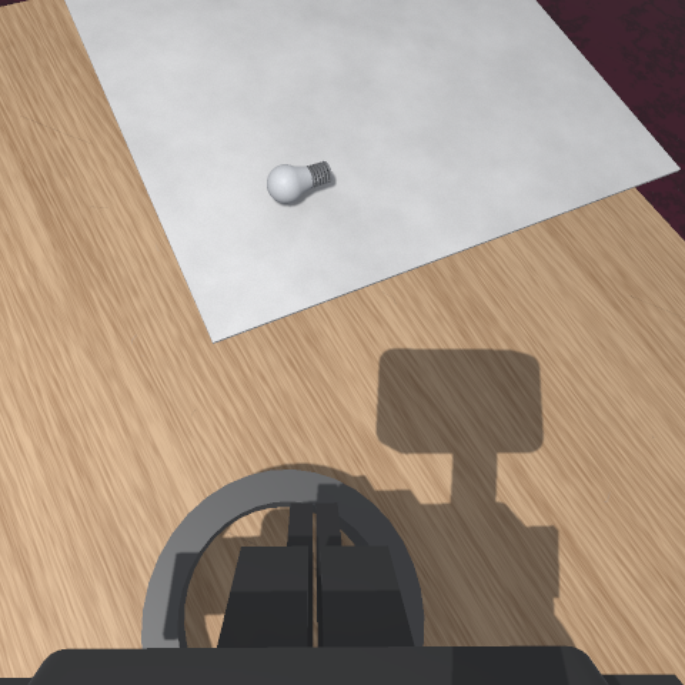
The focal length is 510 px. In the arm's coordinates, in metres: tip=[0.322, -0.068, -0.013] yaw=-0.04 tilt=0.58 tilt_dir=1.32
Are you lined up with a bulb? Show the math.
Bulb: pixel (296, 180)
Where the gripper would land: (295, 541)
Error right in the image ≈ -0.003 m
Error up in the image ≈ 0.171 m
Image right, in the arm's axes = (cos(yaw), sin(yaw)) = (cos(-0.04), sin(-0.04)) = (0.999, -0.040)
Image up, in the arm's axes = (-sin(yaw), cos(yaw)) = (0.040, 0.999)
Move = error right * image right + error up * image up = -0.003 * (0.999, -0.040) + 0.171 * (0.040, 0.999) = (0.004, 0.171) m
New position = tip + move = (0.322, -0.068) + (0.004, 0.171) = (0.326, 0.103) m
Length of the move = sqrt(0.004^2 + 0.171^2) = 0.171 m
Lined up (within 0.02 m)? 0.171 >= 0.02, so no
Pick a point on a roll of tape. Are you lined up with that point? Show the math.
Roll of tape: pixel (246, 498)
Where the gripper would land: (295, 541)
Error right in the image ≈ -0.022 m
Error up in the image ≈ 0.014 m
Image right, in the arm's axes = (cos(yaw), sin(yaw)) = (cos(-0.04), sin(-0.04)) = (0.999, -0.040)
Image up, in the arm's axes = (-sin(yaw), cos(yaw)) = (0.040, 0.999)
Move = error right * image right + error up * image up = -0.022 * (0.999, -0.040) + 0.014 * (0.040, 0.999) = (-0.021, 0.015) m
New position = tip + move = (0.322, -0.068) + (-0.021, 0.015) = (0.301, -0.053) m
Length of the move = sqrt((-0.021)^2 + 0.015^2) = 0.026 m
Lined up (within 0.02 m)? 0.026 >= 0.02, so no
